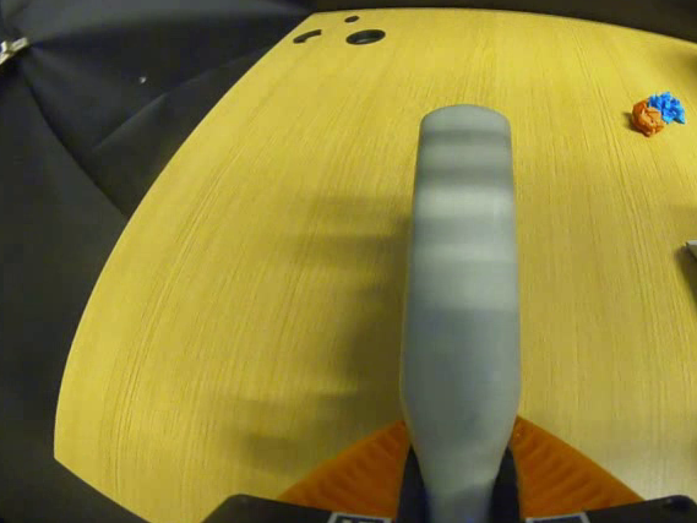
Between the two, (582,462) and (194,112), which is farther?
(194,112)

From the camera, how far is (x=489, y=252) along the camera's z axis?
0.117 metres

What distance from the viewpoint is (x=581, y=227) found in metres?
0.233

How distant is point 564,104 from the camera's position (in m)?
0.305

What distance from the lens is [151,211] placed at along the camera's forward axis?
338mm

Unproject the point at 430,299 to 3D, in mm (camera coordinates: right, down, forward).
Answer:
(24, 13, 115)

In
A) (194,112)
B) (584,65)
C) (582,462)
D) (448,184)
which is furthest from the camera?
(194,112)

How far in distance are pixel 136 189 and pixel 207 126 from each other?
0.287 meters

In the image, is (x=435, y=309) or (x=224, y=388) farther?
(x=224, y=388)

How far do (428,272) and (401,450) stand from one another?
0.068 metres

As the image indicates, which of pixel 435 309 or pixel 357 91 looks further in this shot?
pixel 357 91

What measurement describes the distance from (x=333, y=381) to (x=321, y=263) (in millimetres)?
90

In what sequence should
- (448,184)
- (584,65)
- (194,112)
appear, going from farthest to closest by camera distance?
(194,112) → (584,65) → (448,184)

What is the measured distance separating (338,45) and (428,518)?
543 mm

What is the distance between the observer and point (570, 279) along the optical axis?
21.6 centimetres

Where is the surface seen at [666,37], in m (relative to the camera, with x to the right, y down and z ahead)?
(0.450, -0.393, 0.348)

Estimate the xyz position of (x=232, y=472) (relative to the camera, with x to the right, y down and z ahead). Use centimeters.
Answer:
(-8.0, 14.1, 19.9)

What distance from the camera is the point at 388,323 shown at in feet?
0.755

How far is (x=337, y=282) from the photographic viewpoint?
0.255 m

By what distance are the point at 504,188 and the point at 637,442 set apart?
0.178 m

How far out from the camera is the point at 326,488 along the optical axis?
0.314 ft

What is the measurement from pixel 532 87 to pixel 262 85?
0.311 meters

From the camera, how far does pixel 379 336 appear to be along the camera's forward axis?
0.747 ft
